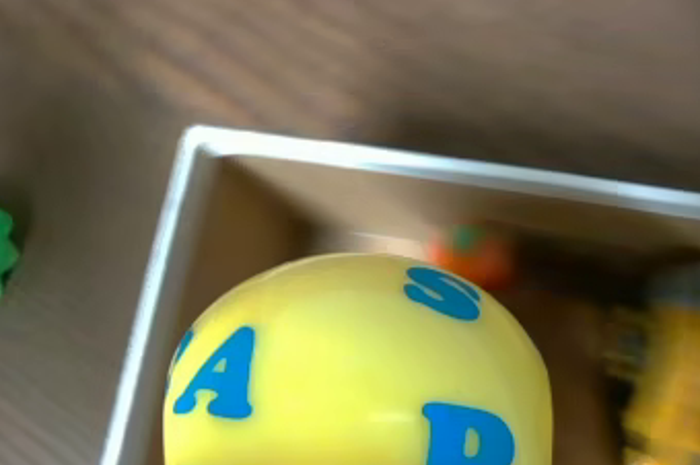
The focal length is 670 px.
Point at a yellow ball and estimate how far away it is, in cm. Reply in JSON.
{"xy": [357, 416], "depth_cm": 7.5}
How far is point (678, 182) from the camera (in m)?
0.237
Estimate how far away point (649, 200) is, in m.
0.146
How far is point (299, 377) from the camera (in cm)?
7.8
